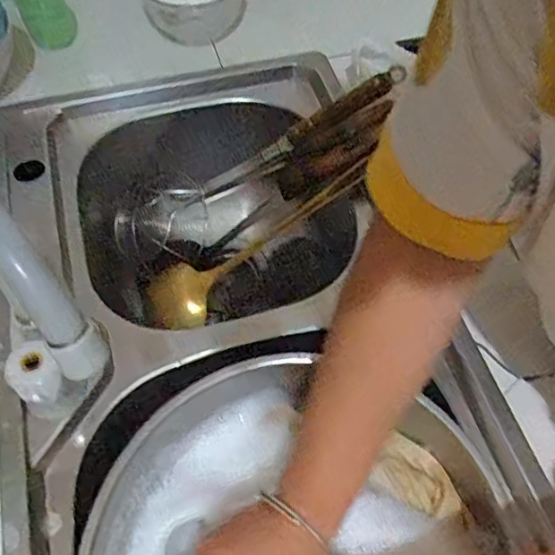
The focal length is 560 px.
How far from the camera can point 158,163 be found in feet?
2.15

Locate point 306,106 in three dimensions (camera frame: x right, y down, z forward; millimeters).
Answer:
(35, -205, 670)

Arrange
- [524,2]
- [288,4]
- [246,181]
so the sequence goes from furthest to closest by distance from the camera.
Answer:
[288,4]
[246,181]
[524,2]

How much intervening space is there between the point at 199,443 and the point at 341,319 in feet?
0.67

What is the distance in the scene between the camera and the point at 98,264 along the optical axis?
2.145 ft

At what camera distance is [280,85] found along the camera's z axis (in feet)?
2.19

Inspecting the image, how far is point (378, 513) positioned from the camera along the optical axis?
46.5 cm

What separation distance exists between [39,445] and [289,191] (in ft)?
1.12

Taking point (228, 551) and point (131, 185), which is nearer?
point (228, 551)

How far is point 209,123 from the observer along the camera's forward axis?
25.93 inches

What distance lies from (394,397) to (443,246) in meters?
0.11

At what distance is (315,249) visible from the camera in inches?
27.00

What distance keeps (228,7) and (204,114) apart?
13.1 cm

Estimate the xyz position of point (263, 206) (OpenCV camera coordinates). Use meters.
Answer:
(-0.016, -0.081, 0.633)

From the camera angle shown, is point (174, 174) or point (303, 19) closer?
point (174, 174)

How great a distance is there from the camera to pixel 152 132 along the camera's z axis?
0.65 meters

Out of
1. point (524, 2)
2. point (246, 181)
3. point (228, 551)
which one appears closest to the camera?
point (524, 2)

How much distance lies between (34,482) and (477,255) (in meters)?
0.37

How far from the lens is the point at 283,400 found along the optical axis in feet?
1.73

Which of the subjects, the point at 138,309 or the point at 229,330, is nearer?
the point at 229,330

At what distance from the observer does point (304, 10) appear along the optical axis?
92.3 cm

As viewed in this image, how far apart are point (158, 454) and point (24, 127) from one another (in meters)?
0.41

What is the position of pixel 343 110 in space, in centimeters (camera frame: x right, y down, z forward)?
(7.1, -17.9, 59.6)
